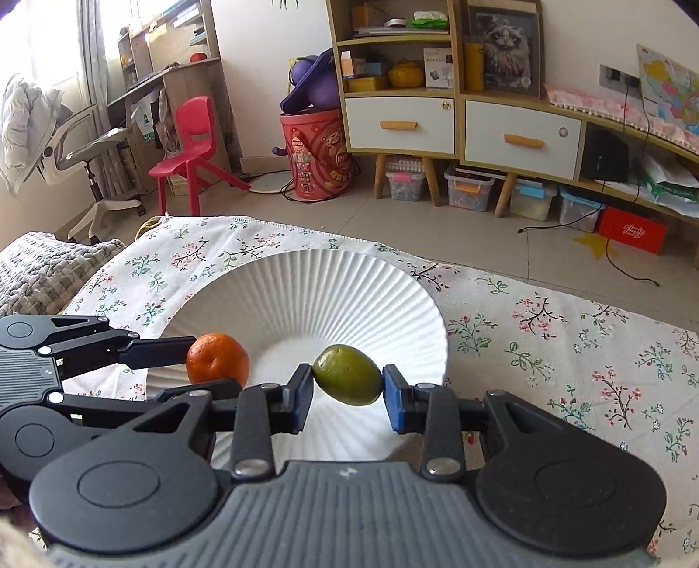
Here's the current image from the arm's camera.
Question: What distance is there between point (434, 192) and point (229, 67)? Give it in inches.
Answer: 48.2 inches.

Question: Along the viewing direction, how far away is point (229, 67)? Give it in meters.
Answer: 1.273 meters.

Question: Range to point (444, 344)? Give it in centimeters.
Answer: 19.4 centimeters.

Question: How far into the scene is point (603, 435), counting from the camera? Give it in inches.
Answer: 6.5 inches.

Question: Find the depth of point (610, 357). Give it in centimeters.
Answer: 21.3 centimeters.

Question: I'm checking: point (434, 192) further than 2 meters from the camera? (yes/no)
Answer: No.

